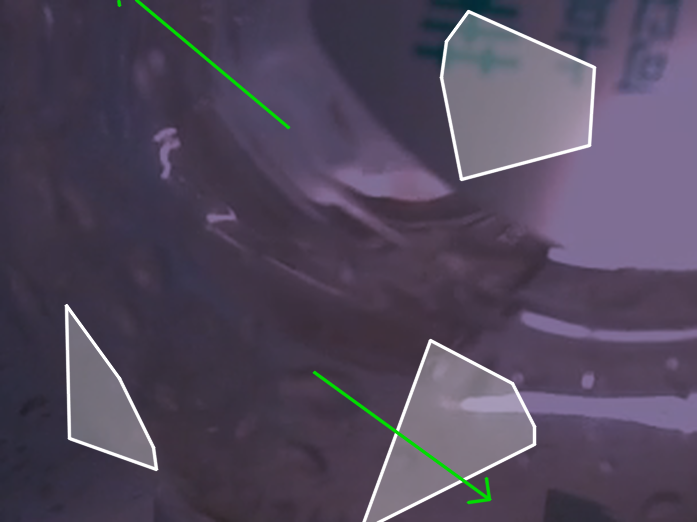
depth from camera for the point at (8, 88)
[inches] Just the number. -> 8.4
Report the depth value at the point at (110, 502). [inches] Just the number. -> 7.4
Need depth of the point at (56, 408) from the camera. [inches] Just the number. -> 7.6
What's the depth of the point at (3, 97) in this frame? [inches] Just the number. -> 8.3
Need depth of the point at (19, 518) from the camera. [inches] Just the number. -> 7.3
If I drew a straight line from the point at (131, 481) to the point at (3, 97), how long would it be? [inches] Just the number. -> 3.7
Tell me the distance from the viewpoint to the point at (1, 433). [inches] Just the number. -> 7.4
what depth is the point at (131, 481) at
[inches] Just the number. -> 7.5
